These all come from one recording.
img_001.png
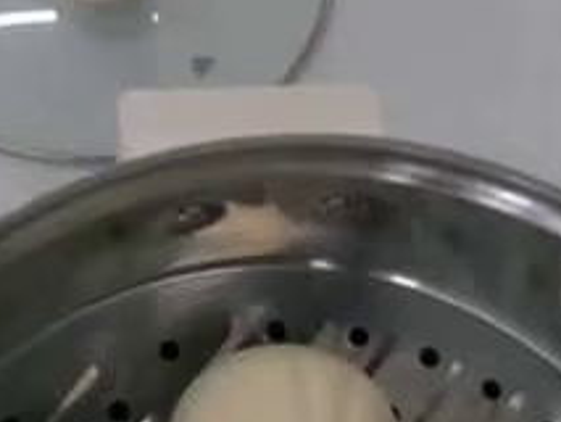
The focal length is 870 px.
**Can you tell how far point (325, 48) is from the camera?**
504 mm

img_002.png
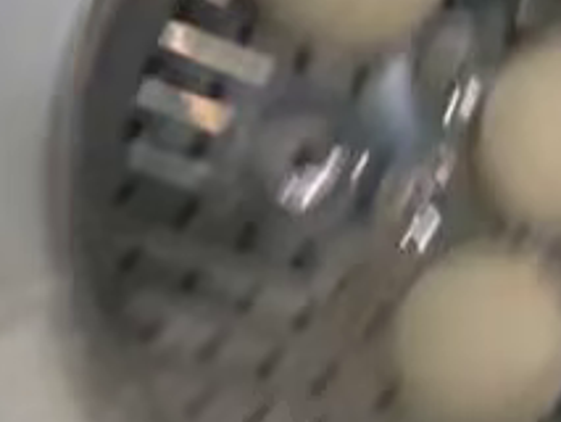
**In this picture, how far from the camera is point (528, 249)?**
382 mm

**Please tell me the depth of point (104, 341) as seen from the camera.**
326 mm

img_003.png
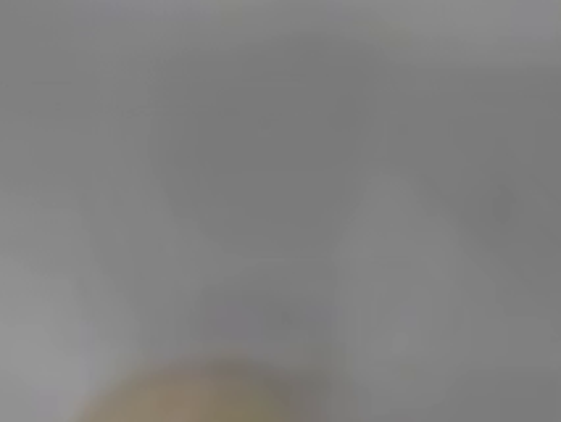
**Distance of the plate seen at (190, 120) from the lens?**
306 mm

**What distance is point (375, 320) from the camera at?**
308 mm

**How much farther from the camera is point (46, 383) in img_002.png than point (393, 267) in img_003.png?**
163 mm

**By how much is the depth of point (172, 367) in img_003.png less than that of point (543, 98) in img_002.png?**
49 mm

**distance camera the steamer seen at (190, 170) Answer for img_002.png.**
341 mm

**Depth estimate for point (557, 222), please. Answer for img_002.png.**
357 mm

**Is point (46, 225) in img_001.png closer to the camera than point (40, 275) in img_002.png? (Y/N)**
Y

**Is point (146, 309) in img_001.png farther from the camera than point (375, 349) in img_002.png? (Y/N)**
N

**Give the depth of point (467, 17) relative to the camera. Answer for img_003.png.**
318 mm

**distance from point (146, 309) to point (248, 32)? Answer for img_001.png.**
268 mm

